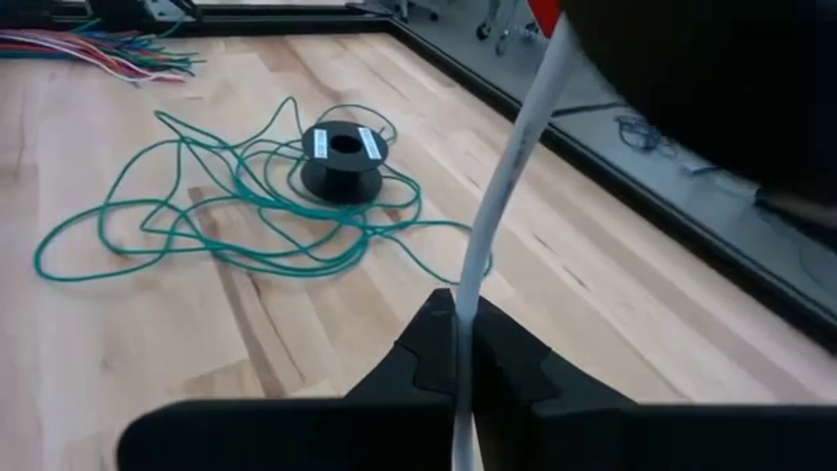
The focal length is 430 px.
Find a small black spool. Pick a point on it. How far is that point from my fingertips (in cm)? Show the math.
Where the fingertips would meet: pixel (462, 310), depth ≈ 10.9 cm
Small black spool: pixel (344, 148), depth ≈ 34.6 cm
Ahead = object depth - fingertip depth = 34.6 - 10.9 = 23.7 cm
Right of the fingertips ≈ -7.3 cm
Down from the fingertips ≈ -9.1 cm
Distance = sqrt(ahead^2 + right^2 + down^2) = sqrt(23.7^2 + (-7.3)^2 + (-9.1)^2) = 26.4 cm
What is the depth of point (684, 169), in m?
2.217
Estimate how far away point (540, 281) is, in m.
0.313
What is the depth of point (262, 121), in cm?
41.8
